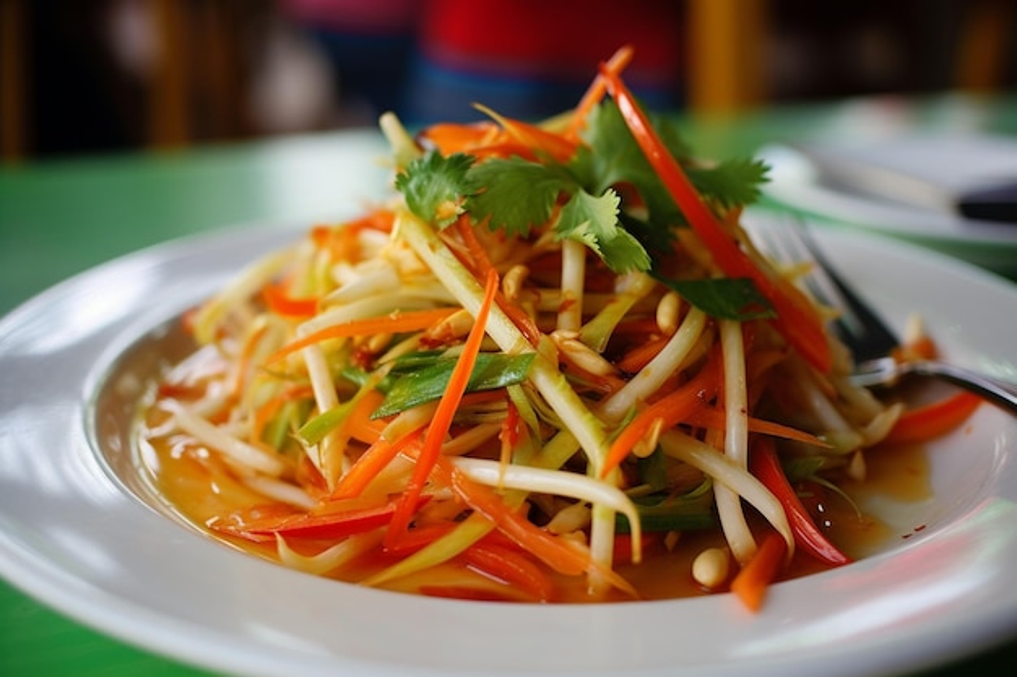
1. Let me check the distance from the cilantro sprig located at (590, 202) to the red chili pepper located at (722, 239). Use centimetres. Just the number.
3.2
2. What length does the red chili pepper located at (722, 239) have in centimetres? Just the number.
8.3
